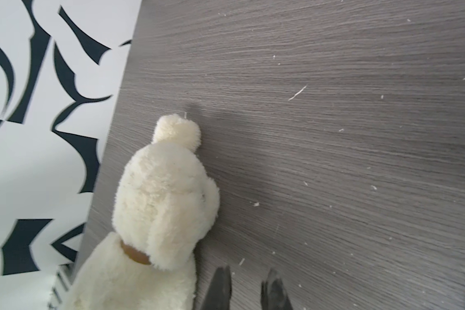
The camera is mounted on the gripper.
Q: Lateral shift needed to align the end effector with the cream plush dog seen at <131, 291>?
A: Left 119 millimetres.
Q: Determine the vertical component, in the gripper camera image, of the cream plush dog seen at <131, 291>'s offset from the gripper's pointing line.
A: Down 160 millimetres.
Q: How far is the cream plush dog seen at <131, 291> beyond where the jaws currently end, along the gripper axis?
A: 105 millimetres.
